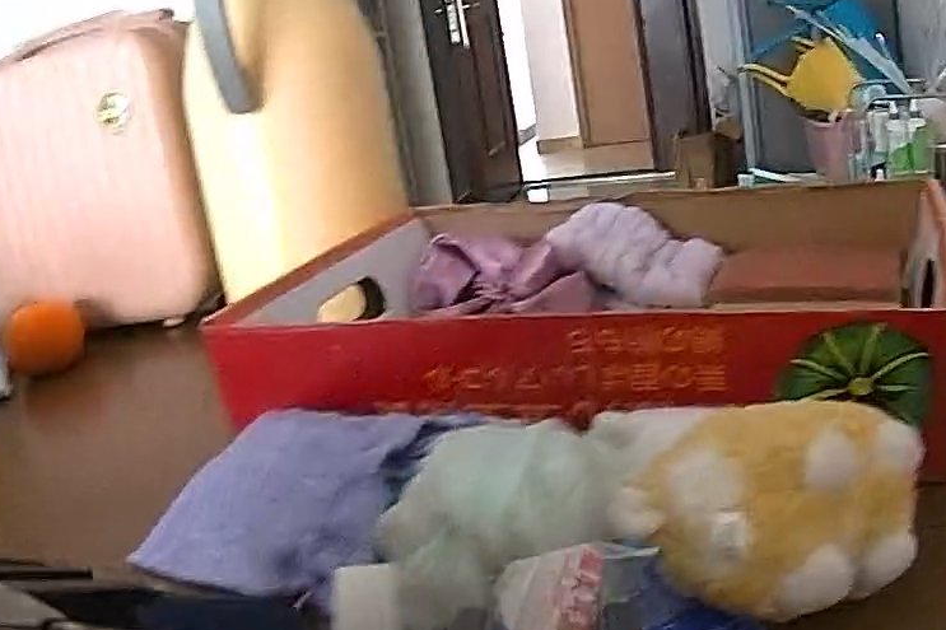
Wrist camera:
(1) Considering only width, is the yellow plush too wide to pass between fingers opened to 10 centimetres?
Solution: no
(2) If the yellow jug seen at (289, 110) were pushed to the yellow plush, would it move closer to the viewer or farther from the viewer?
Solution: closer
(3) Seen from the wrist camera, is moving the red box seen at (325, 340) toward the yellow plush a move to the right or to the left?
Solution: right
(4) Assuming the red box seen at (325, 340) stays put, should the yellow jug be carried down or up in the picture to reach it?
Solution: down
(5) Keeping the yellow plush where it is, which way must the yellow jug be moved to reach it, right or left?
Solution: right
(6) Is the red box seen at (325, 340) farther from the camera than the yellow plush? Answer farther if so, closer if not.
Solution: farther
(7) Assuming the red box seen at (325, 340) stays put, should the yellow plush be carried down or up in the picture to reach it?
Solution: up
